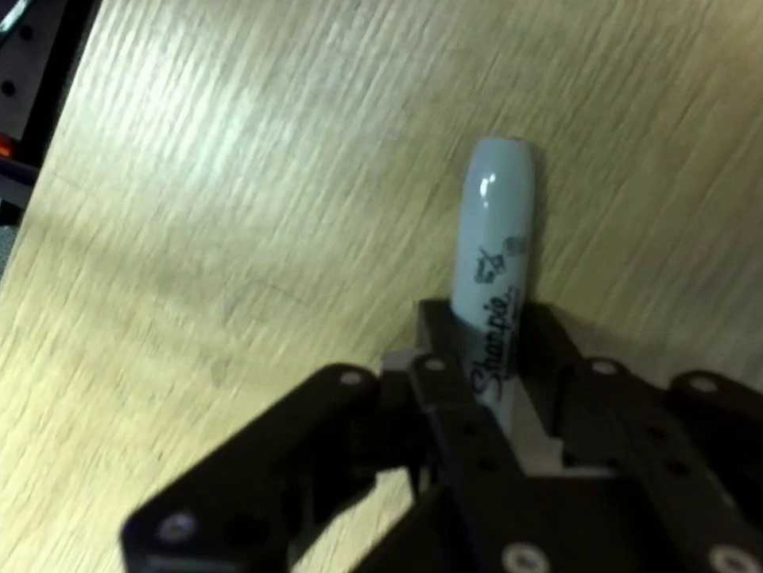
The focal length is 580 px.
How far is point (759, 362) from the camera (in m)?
0.17
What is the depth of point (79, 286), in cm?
18.7
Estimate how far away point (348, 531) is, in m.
0.20
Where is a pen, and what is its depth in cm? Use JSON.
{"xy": [498, 199], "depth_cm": 15.6}
